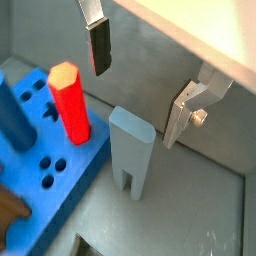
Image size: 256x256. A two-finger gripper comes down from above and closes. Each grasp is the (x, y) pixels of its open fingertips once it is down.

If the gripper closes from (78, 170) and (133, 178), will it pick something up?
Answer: No

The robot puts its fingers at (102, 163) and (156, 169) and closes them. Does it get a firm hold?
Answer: No

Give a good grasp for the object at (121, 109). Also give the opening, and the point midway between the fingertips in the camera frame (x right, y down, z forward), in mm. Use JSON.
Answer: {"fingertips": [[105, 139], [156, 145]], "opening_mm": 63, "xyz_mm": [8, 14, 195]}

